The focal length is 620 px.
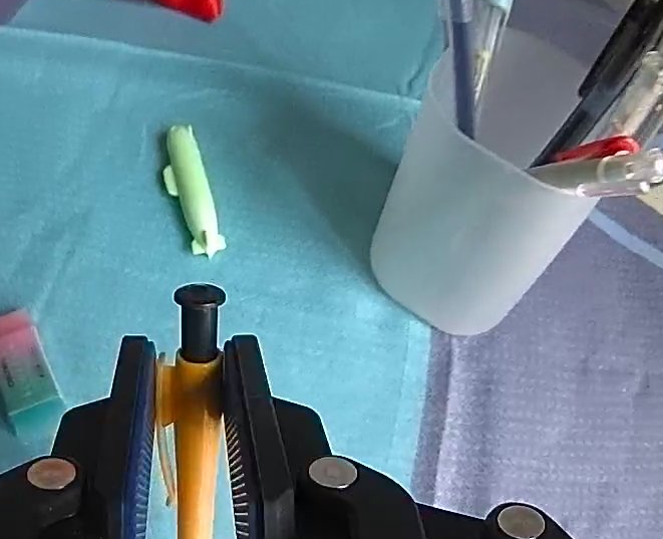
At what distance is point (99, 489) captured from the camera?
7.6cm

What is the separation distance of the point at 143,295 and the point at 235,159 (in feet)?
0.259

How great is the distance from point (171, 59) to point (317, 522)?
0.269 metres

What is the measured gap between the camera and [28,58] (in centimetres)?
28.4

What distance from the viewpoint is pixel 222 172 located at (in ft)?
0.875

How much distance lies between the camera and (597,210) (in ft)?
0.962

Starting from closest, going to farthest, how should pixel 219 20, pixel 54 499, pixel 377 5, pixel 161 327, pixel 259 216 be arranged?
pixel 54 499, pixel 161 327, pixel 259 216, pixel 219 20, pixel 377 5

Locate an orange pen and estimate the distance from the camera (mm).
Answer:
[194, 473], 124 mm

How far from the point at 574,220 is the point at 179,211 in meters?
0.157

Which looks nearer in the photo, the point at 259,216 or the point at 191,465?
the point at 191,465

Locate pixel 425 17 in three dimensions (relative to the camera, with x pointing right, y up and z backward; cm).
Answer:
(6.3, 15.1, -35.6)

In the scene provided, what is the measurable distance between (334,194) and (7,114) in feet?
0.534

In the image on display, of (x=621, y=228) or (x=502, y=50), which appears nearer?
(x=502, y=50)

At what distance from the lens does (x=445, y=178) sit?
187 millimetres

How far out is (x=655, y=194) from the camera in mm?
304

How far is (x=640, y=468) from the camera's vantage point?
22.5cm

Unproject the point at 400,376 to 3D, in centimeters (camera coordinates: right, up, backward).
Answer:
(2.7, -4.0, -23.1)

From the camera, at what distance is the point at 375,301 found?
0.247 meters
